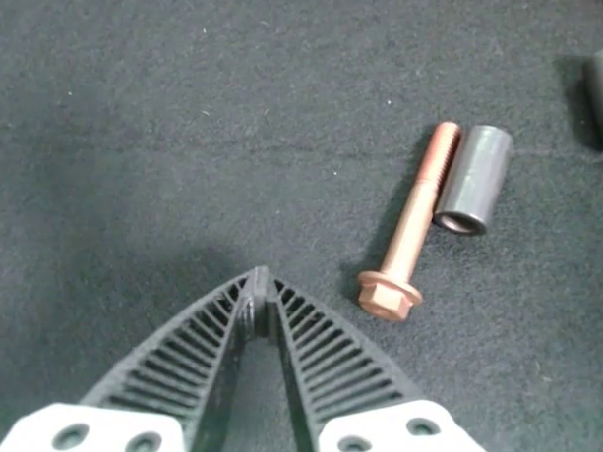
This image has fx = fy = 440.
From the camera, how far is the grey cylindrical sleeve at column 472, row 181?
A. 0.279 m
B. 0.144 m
B
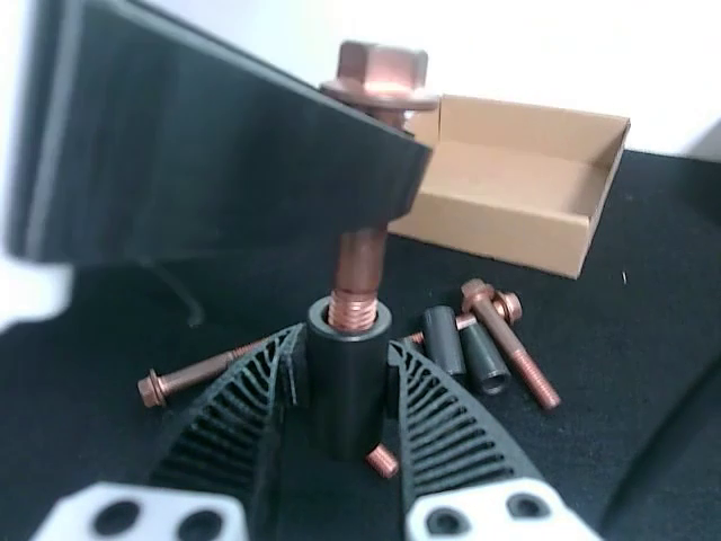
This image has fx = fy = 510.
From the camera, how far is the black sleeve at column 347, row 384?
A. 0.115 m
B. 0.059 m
A
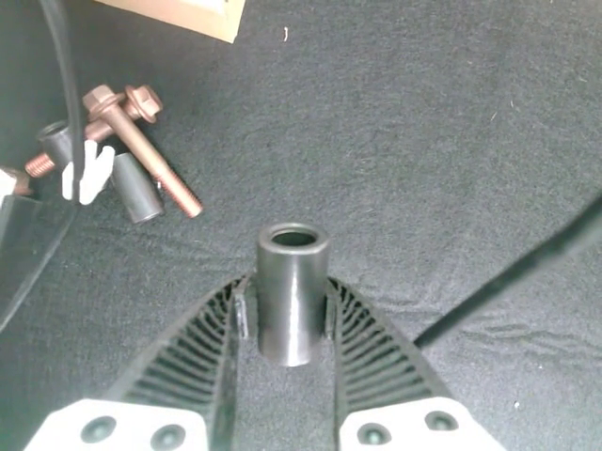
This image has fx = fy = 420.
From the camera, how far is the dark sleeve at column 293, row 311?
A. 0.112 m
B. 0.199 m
A
